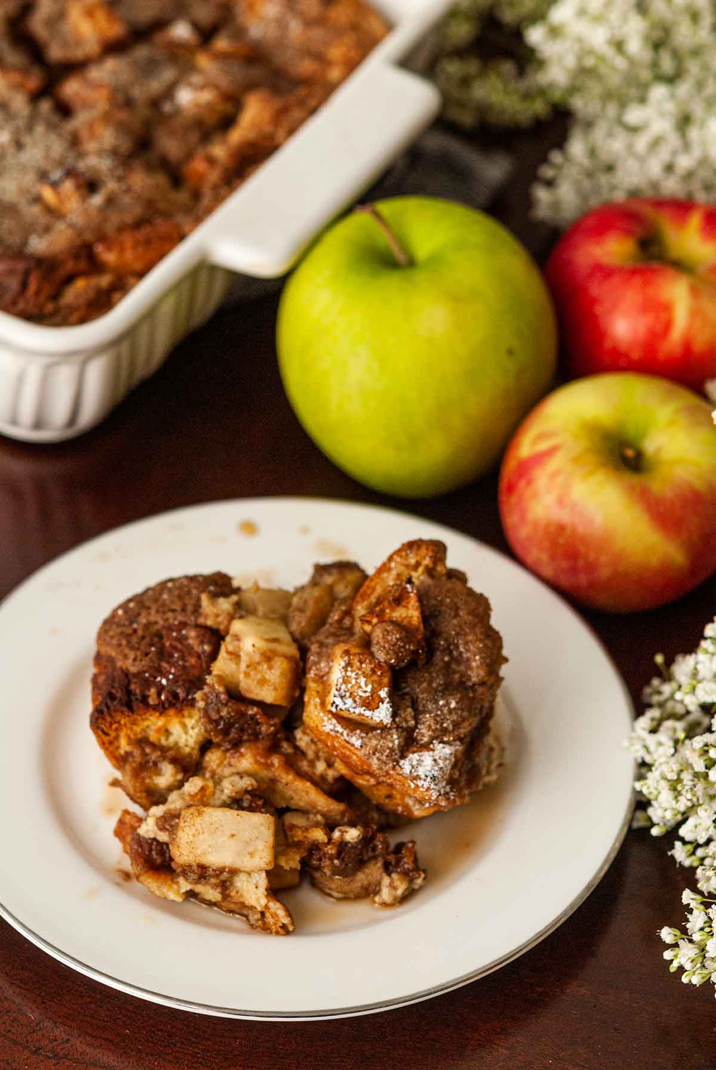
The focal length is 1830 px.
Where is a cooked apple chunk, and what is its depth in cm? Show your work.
Location: (224, 839)
Edges: (173, 836), (274, 841)
Apparent size = √((274 − 173)² + (841 − 836)²) = 101 px
Real size ≈ 2.4 cm
Distance = focal length × real size ÷ apparent size = 1830 × 2.4 ÷ 101 = 43.5 cm
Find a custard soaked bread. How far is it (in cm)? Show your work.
Location: (293, 727)
Edges: (117, 823), (499, 643)
Apparent size = √((499 − 117)² + (823 − 643)²) = 422 px
Real size ≈ 10.3 cm
Distance = focal length × real size ÷ apparent size = 1830 × 10.3 ÷ 422 = 44.7 cm
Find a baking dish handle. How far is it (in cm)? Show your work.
Location: (320, 170)
Edges: (218, 264), (419, 76)
Apparent size = √((419 − 218)² + (264 − 76)²) = 275 px
Real size ≈ 8.4 cm
Distance = focal length × real size ÷ apparent size = 1830 × 8.4 ÷ 275 = 55.9 cm
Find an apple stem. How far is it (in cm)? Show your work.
Location: (388, 233)
Edges: (364, 204), (411, 267)
Apparent size = √((411 − 364)² + (267 − 204)²) = 79 px
Real size ≈ 2.3 cm
Distance = focal length × real size ÷ apparent size = 1830 × 2.3 ÷ 79 = 53.3 cm
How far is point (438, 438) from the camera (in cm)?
53.3
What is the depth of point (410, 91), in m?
0.574
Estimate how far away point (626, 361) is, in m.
0.558
